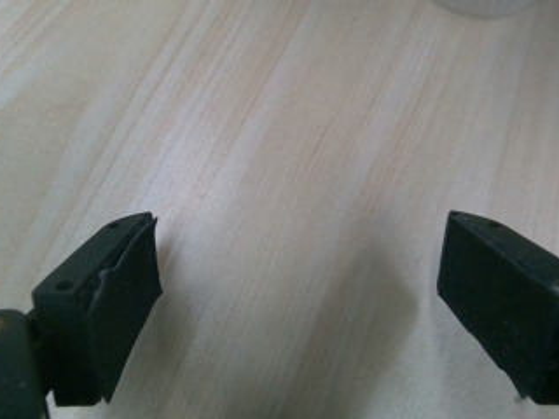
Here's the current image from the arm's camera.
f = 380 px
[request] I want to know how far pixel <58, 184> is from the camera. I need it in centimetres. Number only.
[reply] 11.1
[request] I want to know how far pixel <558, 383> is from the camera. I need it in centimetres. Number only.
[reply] 6.7
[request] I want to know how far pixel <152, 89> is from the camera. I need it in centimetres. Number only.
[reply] 12.4
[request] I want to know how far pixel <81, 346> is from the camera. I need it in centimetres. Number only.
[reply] 6.1
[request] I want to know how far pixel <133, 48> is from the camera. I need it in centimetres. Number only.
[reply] 12.8
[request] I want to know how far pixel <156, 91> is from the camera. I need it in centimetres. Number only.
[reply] 12.4
